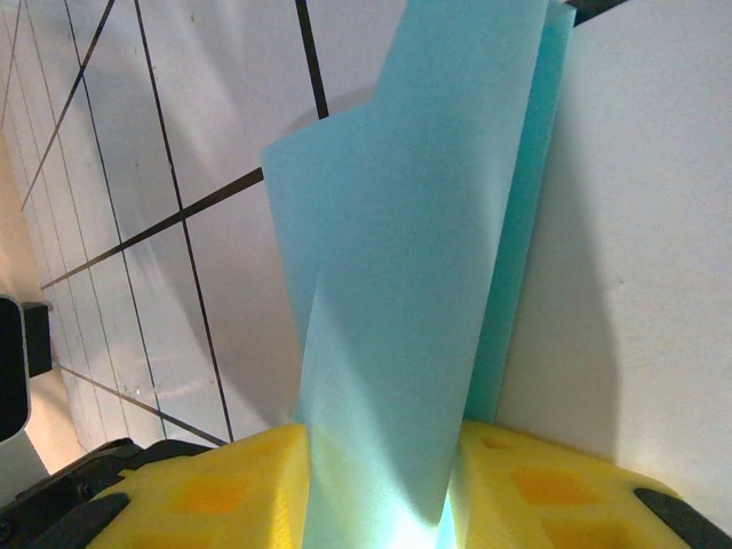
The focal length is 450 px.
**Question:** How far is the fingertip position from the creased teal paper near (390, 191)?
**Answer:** 5.2 centimeters

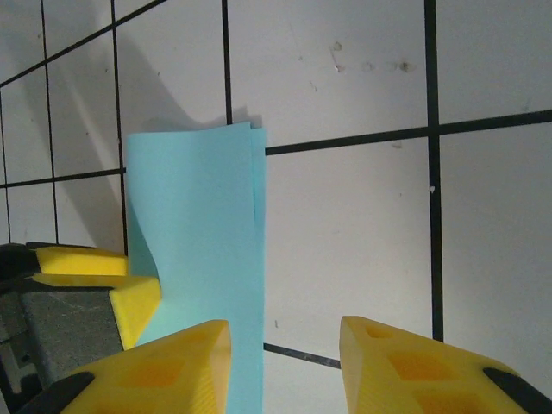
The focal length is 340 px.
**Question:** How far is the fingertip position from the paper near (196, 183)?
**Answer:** 12.5 centimeters

